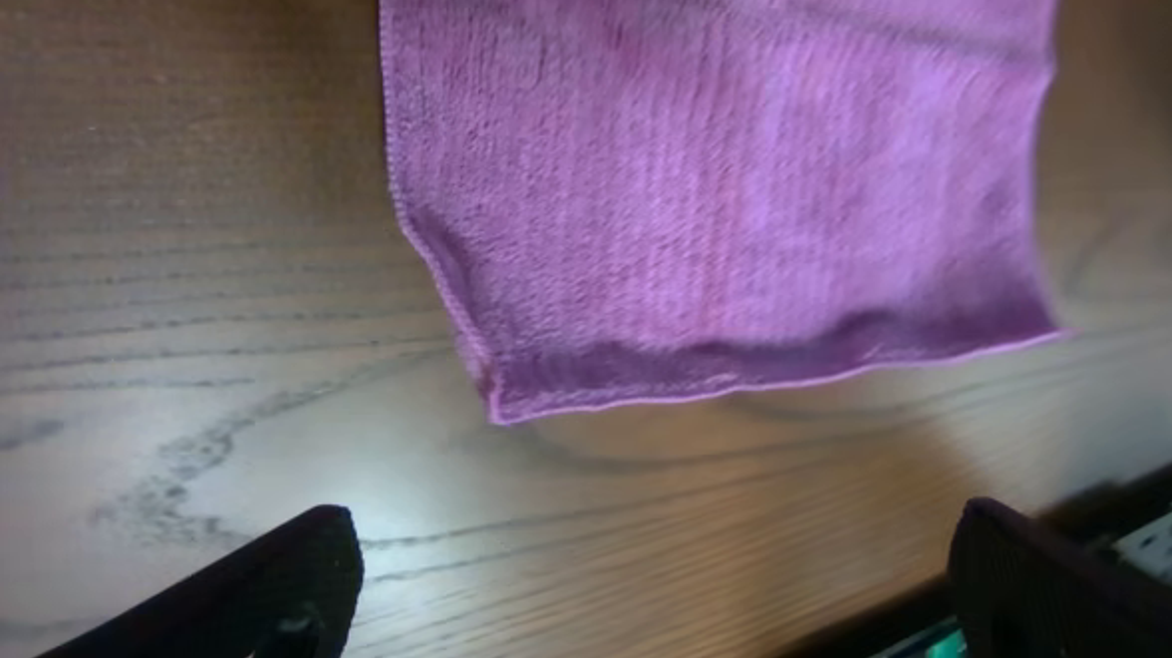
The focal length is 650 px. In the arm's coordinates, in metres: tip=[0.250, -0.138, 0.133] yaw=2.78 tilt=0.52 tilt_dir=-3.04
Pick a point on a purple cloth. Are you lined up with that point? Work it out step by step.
Purple cloth: at (710, 126)
Spot straight below the gripper: (452, 321)
Error right in the picture: about 0.101 m
Error up in the picture: about 0.064 m
Picture right, in the arm's axes = (cos(yaw), sin(yaw)) = (cos(2.78), sin(2.78)) = (-0.935, 0.354)
Picture up, in the arm's axes = (-sin(yaw), cos(yaw)) = (-0.354, -0.935)
Move = error right * picture right + error up * picture up = 0.101 * (-0.935, 0.354) + 0.064 * (-0.354, -0.935) = (-0.117, -0.024) m
New position = tip + move = (0.250, -0.138) + (-0.117, -0.024) = (0.133, -0.162) m
Length of the move = sqrt((-0.117)^2 + (-0.024)^2) = 0.119 m
Lined up (within 0.02 m)? 0.119 >= 0.02, so no
